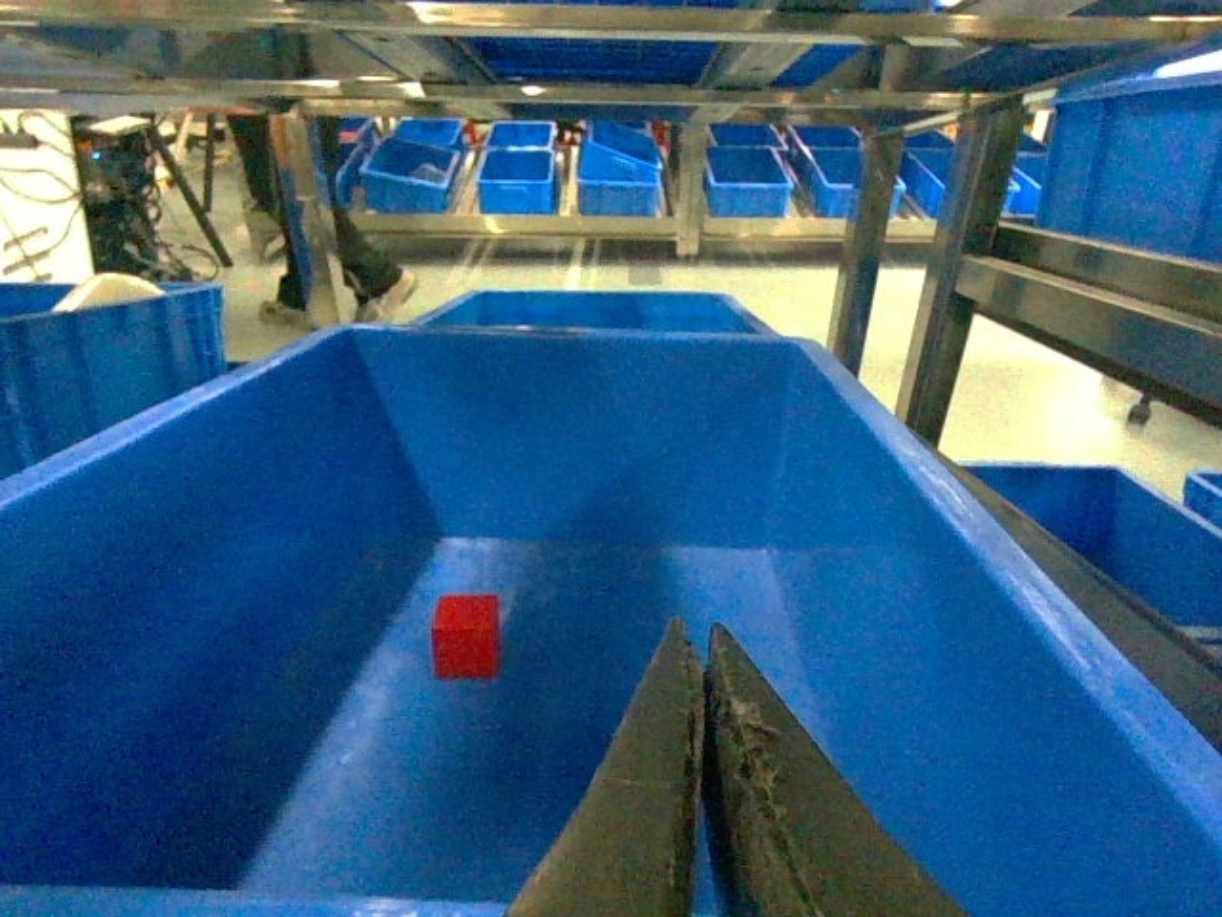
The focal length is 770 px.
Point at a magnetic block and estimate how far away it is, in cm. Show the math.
Pixel: (466, 635)
Edges: (465, 595), (465, 679)
Size in the image = 679 - 595 = 84 px
Real size: about 4.9 cm
Distance = focal length * real size / size in the image = 770 * 4.9 / 84 = 44.9 cm
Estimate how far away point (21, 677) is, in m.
0.268
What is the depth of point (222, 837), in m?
0.339
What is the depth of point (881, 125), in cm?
83.4
